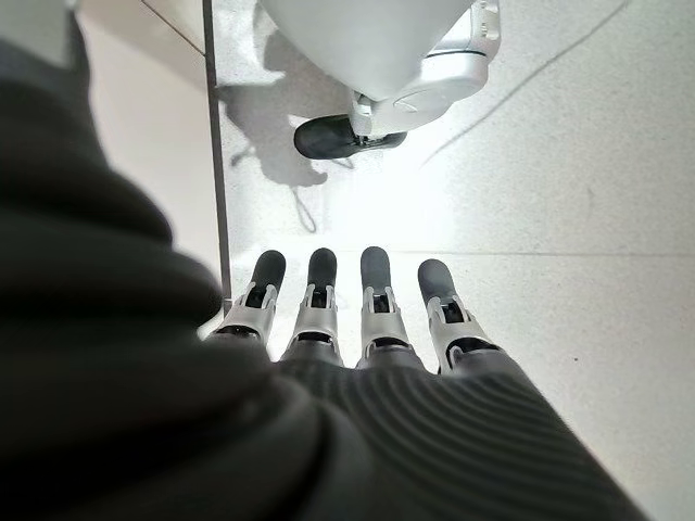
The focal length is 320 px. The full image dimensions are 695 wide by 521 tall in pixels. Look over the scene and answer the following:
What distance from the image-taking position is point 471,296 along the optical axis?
55.2 centimetres

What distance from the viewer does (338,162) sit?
530 millimetres

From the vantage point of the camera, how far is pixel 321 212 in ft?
1.786

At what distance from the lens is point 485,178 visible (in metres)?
0.524

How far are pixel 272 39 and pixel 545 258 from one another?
557 mm

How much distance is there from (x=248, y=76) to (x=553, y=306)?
62.0 cm

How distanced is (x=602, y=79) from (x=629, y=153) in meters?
0.118

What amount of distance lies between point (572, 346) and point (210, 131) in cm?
67.2

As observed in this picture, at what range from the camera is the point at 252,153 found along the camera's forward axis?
527 millimetres

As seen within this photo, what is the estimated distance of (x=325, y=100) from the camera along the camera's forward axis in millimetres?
512

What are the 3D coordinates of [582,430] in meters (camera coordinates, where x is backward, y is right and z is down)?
(-0.563, 0.462, 0.295)

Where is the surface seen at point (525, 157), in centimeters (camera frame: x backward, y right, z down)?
(-50.9, 32.2, -16.7)

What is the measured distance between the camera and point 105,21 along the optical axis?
0.848 ft

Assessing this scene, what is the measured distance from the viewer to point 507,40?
475 mm

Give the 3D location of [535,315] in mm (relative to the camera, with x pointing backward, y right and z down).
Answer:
(-542, 362, 88)

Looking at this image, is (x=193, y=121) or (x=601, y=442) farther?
(x=601, y=442)

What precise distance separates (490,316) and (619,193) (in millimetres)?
268

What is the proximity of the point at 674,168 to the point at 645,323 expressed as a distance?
248mm

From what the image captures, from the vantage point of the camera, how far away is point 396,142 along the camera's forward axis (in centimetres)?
50.8
